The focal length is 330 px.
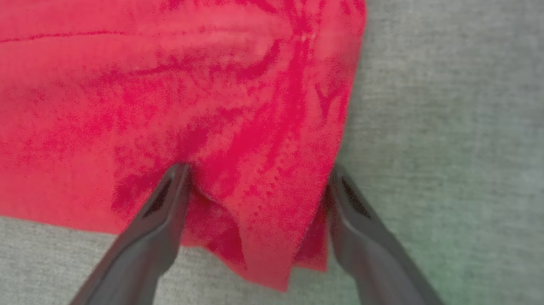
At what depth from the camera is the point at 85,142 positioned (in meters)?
0.110

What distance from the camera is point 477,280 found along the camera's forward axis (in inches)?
3.60

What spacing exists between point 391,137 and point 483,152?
23mm

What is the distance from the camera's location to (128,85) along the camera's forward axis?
0.106 meters

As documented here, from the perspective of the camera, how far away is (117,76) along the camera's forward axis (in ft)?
0.347

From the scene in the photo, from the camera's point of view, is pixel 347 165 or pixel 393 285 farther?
pixel 347 165

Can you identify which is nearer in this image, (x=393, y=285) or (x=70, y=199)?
(x=393, y=285)

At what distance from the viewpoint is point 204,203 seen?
0.106 metres

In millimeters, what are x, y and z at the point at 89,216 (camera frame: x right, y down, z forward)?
(-64, 23, 112)

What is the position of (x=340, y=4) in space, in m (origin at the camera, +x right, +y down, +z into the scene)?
(0.019, -0.041, 0.093)

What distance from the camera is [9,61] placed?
108mm

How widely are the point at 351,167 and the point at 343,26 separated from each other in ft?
0.129

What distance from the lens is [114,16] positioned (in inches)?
4.16

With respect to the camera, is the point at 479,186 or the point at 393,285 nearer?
the point at 393,285

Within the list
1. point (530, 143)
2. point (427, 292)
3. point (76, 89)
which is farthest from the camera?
point (76, 89)

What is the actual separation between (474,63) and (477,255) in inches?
2.03

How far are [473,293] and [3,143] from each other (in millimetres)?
163

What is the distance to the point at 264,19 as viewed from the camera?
9.7 cm

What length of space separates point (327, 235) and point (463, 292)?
3.9 cm

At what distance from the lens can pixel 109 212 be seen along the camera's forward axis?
0.360 ft

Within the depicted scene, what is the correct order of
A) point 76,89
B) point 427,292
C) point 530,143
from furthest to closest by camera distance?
point 76,89 > point 530,143 > point 427,292

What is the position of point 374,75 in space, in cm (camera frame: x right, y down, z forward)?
(2.8, -2.2, 9.4)

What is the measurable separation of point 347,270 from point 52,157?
106 millimetres
